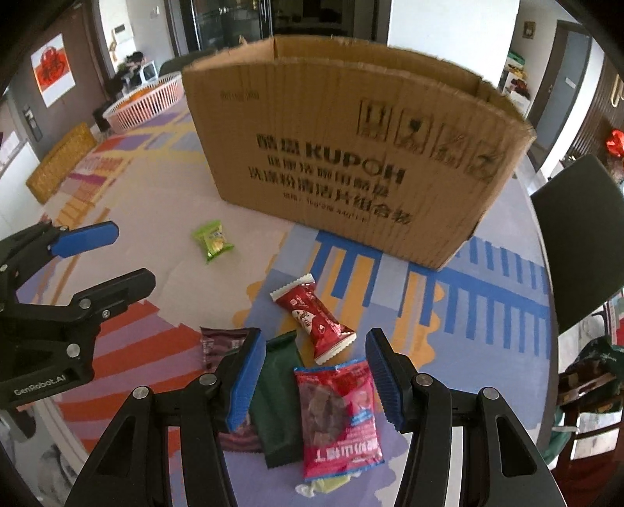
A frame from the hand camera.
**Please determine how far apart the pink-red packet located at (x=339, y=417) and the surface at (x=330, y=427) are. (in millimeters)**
8

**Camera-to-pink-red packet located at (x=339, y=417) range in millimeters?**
127

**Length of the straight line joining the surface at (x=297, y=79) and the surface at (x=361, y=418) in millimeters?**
199

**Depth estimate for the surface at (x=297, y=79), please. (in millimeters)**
98

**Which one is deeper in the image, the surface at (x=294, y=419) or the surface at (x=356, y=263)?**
surface at (x=356, y=263)

